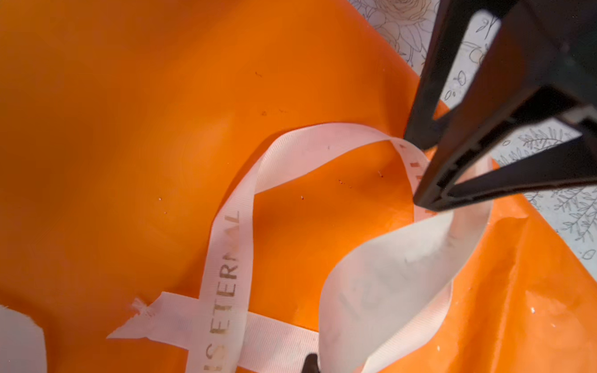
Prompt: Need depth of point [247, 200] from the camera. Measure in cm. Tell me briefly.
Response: The camera is separated from point [247, 200] by 16.2 cm.

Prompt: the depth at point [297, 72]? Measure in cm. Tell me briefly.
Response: The range from the camera to point [297, 72] is 17.4 cm.

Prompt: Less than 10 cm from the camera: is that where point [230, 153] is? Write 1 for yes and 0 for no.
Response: 0

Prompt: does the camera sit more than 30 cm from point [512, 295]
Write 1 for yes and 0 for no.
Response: 0

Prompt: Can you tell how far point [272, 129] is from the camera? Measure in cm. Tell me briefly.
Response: Point [272, 129] has a depth from the camera of 17.4 cm.

